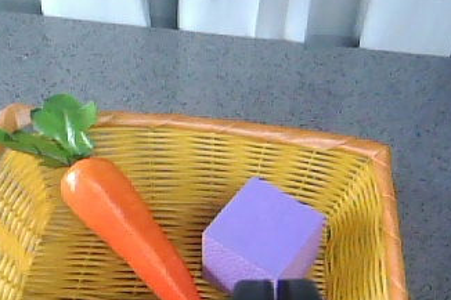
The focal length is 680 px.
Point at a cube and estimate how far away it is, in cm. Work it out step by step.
Location: (264, 235)
Opposite edges: (216, 219), (307, 271)
Size in pixels = √((307 − 216)² + (271 − 219)²) = 105 px
Physical size ≈ 7.5 cm
Depth = focal length × physical size ÷ size in pixels = 680 × 7.5 ÷ 105 = 48.6 cm
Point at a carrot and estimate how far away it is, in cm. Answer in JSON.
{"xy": [98, 192], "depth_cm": 45.7}
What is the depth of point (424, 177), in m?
0.589
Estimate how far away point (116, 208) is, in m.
0.458
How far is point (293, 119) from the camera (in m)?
0.613
